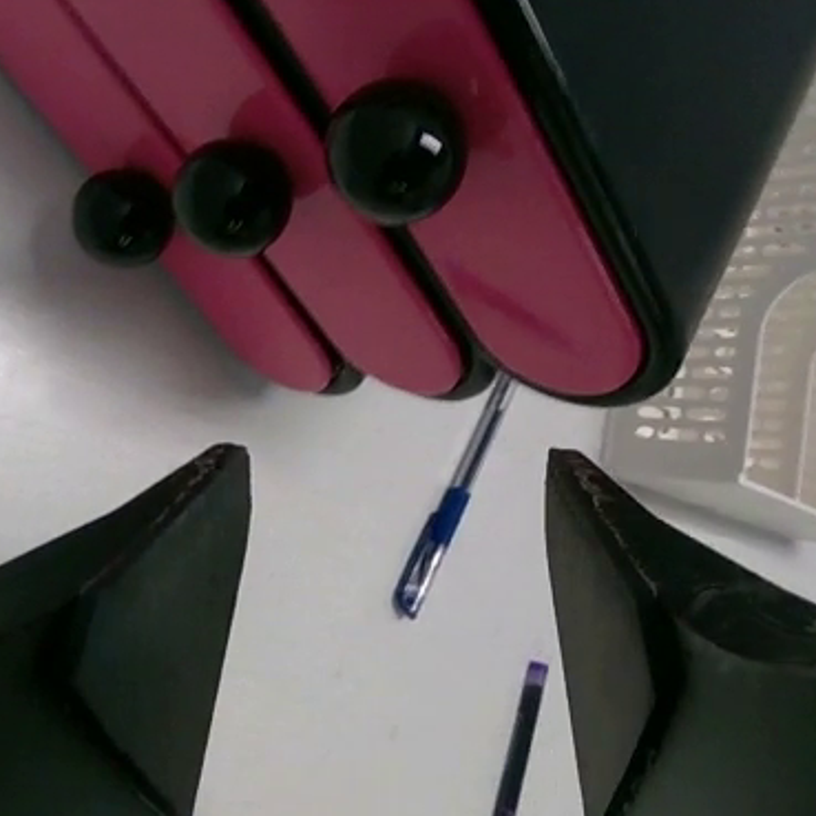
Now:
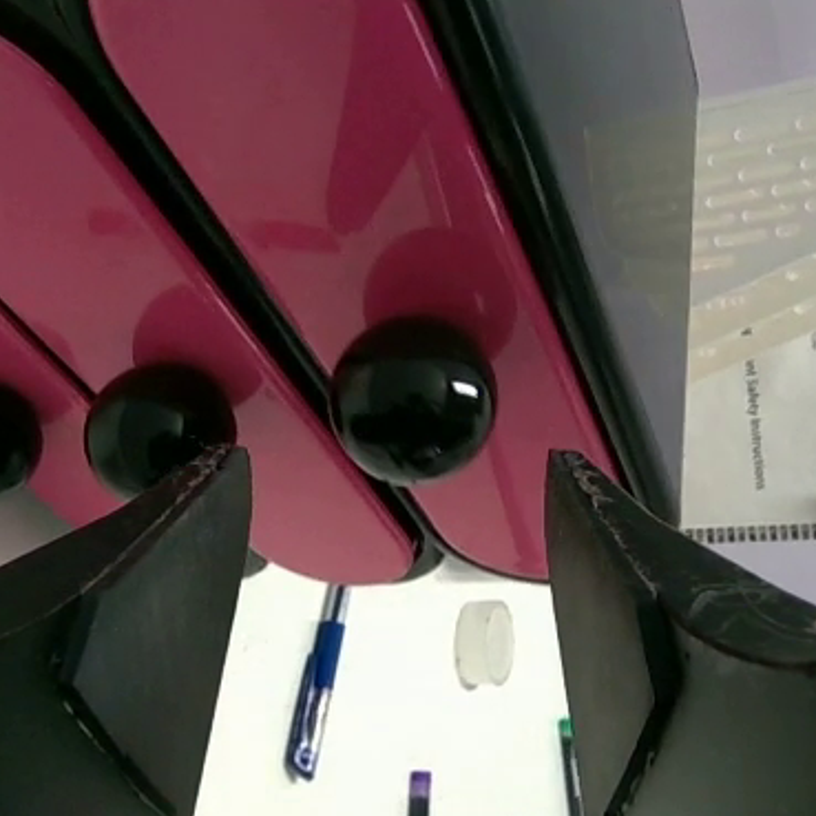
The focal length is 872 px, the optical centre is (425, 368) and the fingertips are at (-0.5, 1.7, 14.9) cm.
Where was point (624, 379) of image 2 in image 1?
[601, 161]
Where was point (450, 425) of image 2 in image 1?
[413, 166]
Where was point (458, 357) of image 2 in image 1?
[427, 111]
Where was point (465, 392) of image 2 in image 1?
[430, 143]
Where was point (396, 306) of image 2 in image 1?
[387, 69]
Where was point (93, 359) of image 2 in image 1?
[191, 133]
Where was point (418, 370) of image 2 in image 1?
[392, 118]
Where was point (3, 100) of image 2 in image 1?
out of view
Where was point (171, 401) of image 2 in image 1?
[235, 165]
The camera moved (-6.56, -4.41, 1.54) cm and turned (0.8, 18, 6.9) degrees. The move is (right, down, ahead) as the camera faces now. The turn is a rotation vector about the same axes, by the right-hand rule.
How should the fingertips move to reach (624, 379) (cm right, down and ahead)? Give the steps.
Same point in image 1: (601, 161)
Lens distortion: small
Without the rotation = (601, 161) rotated by (-0.8, -18, -6.9) degrees = (300, 173)
Shift in x = 300 - 624 = -324 px
Pixels from centre = 300 - 425 = -125 px
Depth = (focal length * move right - pixels from centre * move ahead) / shift = (872 * (-6.56) - (-125) * 1.54) / (-324) = (-5720.32 - (-192.5)) / (-324) = -5527.82 / (-324) = 17.1 cm
Right of the camera = (x - centre x) * depth / focal length = (624 - 425) * 17.1 / 872 = 3.9 cm
Down from the camera = (y - centre y) * depth / focal length = (379 - 368) * 17.1 / 872 = 0.2 cm
Offset = (right, down, depth) - fingertips = (3.9, 0.2, 17.1) - (-0.5, 1.7, 14.9) = (4.4, -1.5, 2.2) cm
Between the fingers? no
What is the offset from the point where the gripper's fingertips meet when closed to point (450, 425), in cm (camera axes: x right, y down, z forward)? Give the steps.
Same point in image 1: (413, 166)
Lens distortion: small
Without the rotation = (413, 166) rotated by (-0.8, -18, -6.9) degrees = (104, 187)
Shift in x = 104 - 450 = -346 px
Pixels from centre = 104 - 425 = -321 px
Depth = (focal length * move right - pixels from centre * move ahead) / shift = (872 * (-6.56) - (-321) * 1.54) / (-346) = (-5720.32 - (-494.34)) / (-346) = -5225.98 / (-346) = 15.1 cm
Right of the camera = (x - centre x) * depth / focal length = (450 - 425) * 15.1 / 872 = 0.4 cm
Down from the camera = (y - centre y) * depth / focal length = (425 - 368) * 15.1 / 872 = 1.0 cm
Offset = (right, down, depth) - fingertips = (0.4, 1.0, 15.1) - (-0.5, 1.7, 14.9) = (0.9, -0.7, 0.2) cm
Between the fingers? maybe
